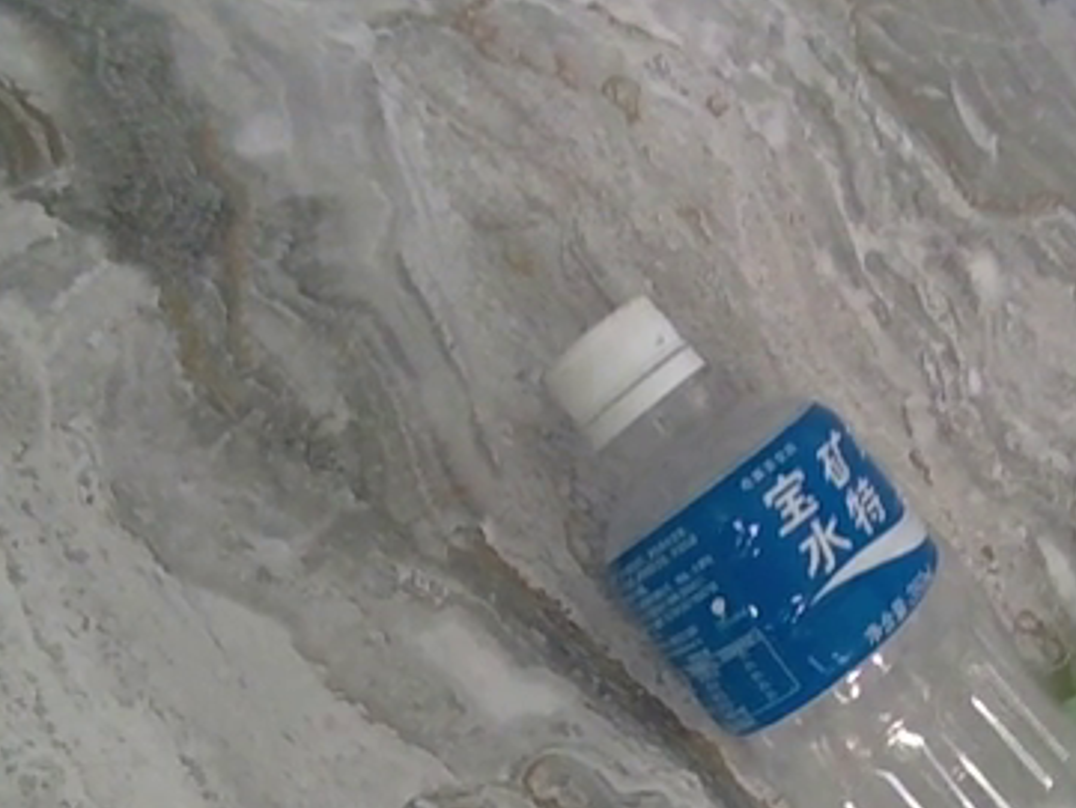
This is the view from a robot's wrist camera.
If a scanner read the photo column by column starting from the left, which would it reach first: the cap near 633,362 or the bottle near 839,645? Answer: the cap
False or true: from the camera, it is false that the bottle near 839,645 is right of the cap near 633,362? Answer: false
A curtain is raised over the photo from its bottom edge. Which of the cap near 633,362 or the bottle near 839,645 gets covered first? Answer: the bottle
